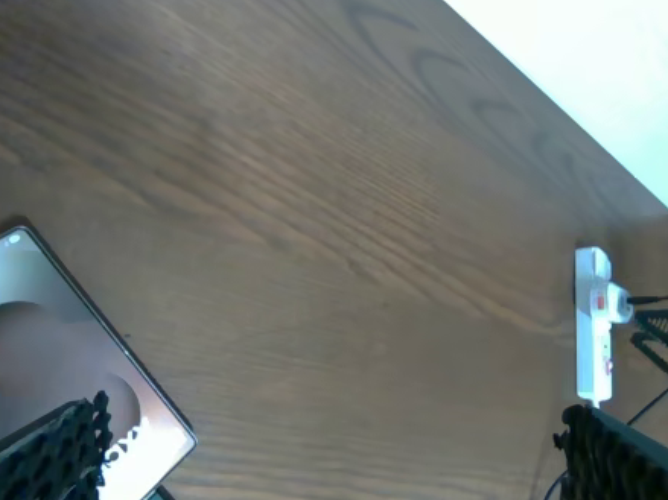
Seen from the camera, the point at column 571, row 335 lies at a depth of 656 mm.
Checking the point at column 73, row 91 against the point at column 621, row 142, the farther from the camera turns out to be the point at column 621, row 142.
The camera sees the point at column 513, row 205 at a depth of 606 mm.
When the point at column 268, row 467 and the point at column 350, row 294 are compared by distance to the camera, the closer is the point at column 268, row 467.
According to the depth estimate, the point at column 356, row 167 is 441 mm from the camera.
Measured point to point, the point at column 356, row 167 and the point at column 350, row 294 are 113 mm apart.
